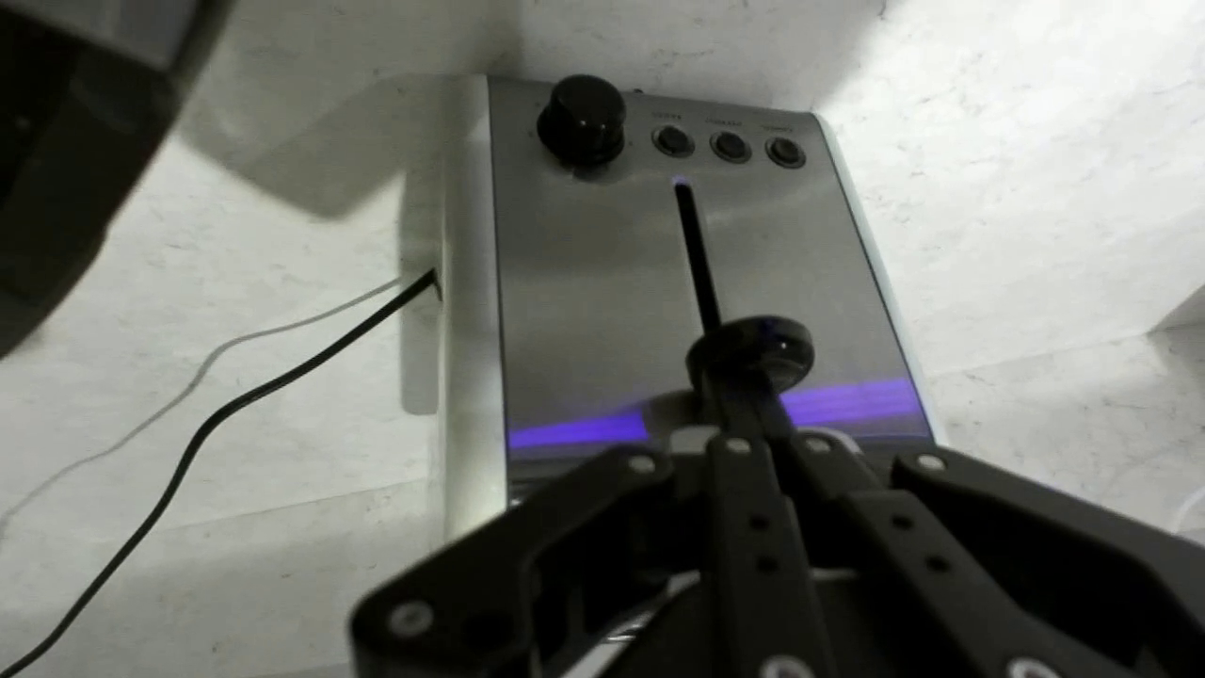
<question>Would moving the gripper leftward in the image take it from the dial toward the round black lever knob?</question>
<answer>No</answer>
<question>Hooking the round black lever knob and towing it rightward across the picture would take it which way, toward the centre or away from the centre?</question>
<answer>Away from the centre</answer>
